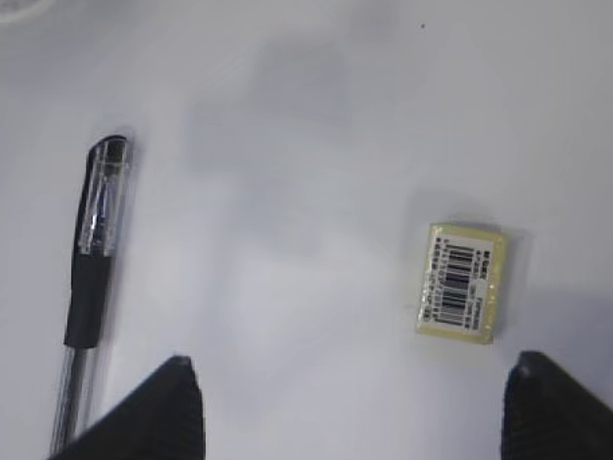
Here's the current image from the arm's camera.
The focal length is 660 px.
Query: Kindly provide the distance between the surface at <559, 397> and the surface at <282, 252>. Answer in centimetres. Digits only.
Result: 12
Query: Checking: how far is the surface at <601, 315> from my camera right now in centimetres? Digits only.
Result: 18
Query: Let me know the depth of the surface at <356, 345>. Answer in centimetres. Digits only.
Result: 20
